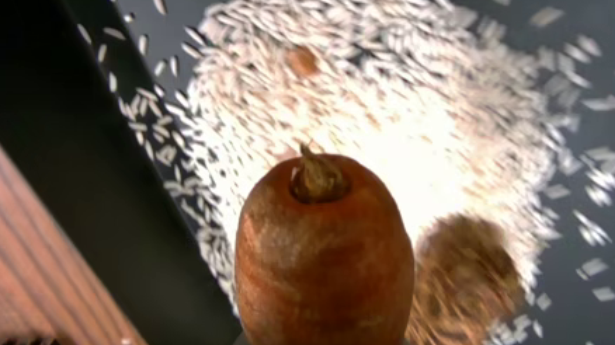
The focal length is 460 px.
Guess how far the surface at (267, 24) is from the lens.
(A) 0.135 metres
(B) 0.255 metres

(A)

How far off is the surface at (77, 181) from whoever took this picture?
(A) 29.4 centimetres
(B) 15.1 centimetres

(B)

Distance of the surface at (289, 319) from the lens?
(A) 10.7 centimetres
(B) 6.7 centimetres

(B)

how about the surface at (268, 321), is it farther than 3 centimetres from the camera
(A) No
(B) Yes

(B)

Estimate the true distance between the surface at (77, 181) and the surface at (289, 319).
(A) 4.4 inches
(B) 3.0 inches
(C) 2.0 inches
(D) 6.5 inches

(A)

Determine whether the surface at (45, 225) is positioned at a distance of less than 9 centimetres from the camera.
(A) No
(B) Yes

(A)

